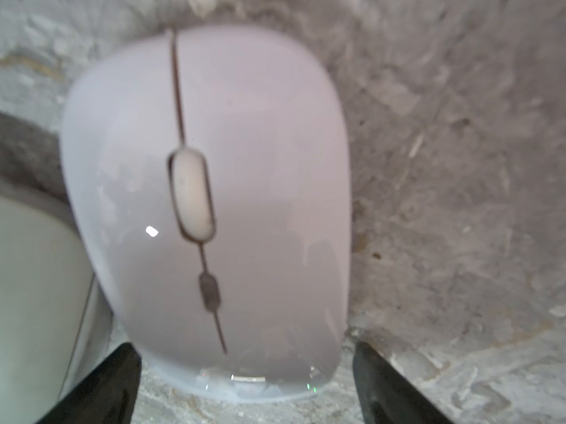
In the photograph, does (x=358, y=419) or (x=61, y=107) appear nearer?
(x=61, y=107)

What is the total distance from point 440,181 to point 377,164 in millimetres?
17

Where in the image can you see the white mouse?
(211, 182)

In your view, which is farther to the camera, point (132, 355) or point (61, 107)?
point (132, 355)

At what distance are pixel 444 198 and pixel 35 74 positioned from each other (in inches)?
4.04

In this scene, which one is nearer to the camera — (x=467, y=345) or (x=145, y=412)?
(x=467, y=345)

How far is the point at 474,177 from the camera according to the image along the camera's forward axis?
71 millimetres

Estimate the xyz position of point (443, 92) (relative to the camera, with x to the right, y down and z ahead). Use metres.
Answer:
(0.034, -0.024, 0.060)

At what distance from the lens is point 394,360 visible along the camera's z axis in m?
0.11

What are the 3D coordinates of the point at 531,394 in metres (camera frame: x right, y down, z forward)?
(0.099, 0.069, 0.121)

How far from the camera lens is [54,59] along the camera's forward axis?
50 millimetres

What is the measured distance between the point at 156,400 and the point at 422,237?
0.14 metres

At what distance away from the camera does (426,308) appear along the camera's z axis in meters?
0.09

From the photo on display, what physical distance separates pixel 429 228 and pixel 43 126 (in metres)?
0.10

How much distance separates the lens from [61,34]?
0.05 metres

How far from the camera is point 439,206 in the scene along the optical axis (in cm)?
7.4

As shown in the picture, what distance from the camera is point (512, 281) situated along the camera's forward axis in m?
0.09

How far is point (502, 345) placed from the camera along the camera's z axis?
0.342ft
